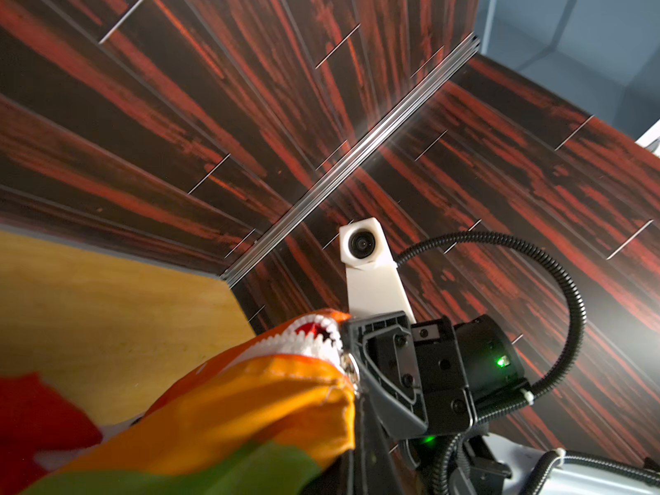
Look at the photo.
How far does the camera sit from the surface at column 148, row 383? The depth is 40.9 cm.
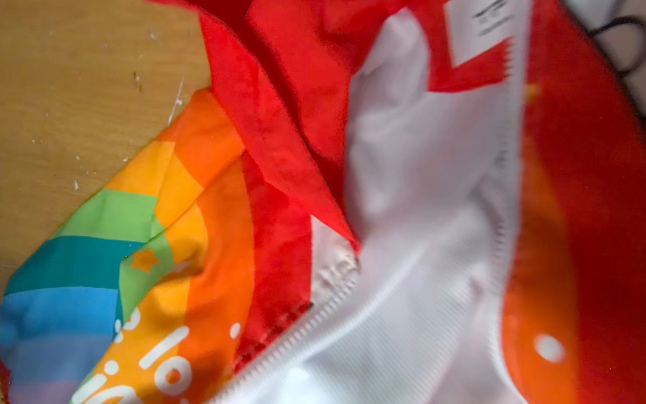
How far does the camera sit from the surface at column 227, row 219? The depth is 20.8 cm.
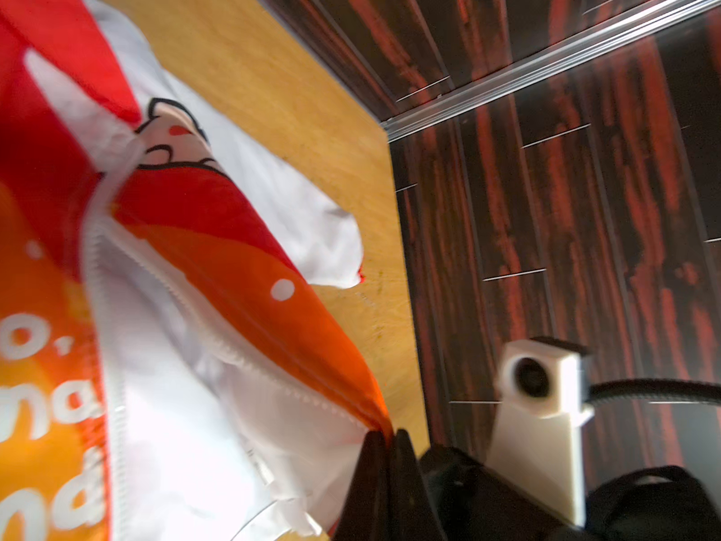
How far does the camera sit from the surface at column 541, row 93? The depth is 55.7 cm.
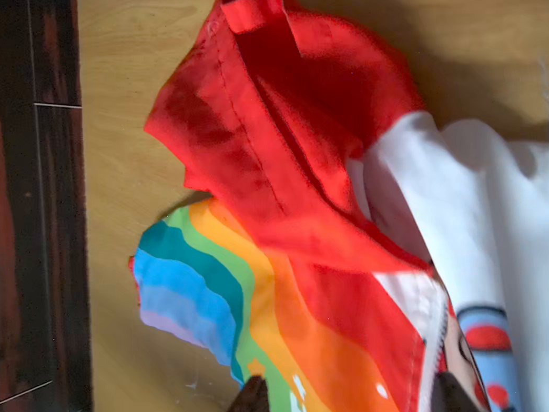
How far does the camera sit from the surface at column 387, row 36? The depth is 20.3 cm.
